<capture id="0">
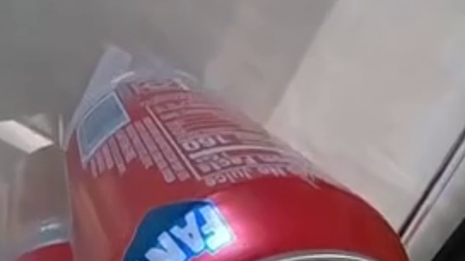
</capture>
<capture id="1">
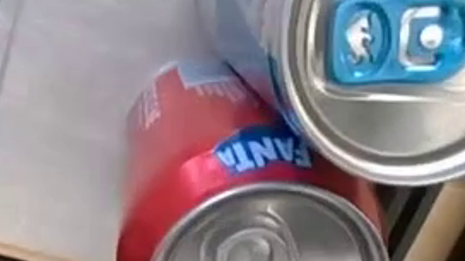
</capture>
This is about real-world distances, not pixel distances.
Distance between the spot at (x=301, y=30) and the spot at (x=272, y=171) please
About 32 mm apart.
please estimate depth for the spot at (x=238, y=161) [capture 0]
Roughly 97 mm.
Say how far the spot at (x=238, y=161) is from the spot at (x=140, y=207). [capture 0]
They're about 19 mm apart.
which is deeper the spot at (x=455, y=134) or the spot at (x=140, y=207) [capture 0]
Probably the spot at (x=455, y=134).
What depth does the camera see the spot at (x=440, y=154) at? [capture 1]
Its depth is about 106 mm.
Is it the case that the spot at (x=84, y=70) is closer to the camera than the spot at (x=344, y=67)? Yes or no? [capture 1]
no
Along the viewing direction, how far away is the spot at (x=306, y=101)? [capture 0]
The spot at (x=306, y=101) sits about 218 mm away.
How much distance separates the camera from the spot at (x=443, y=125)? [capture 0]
243 mm or so.
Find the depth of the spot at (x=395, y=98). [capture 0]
That's 231 mm.
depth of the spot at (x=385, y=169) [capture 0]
Maybe 240 mm.
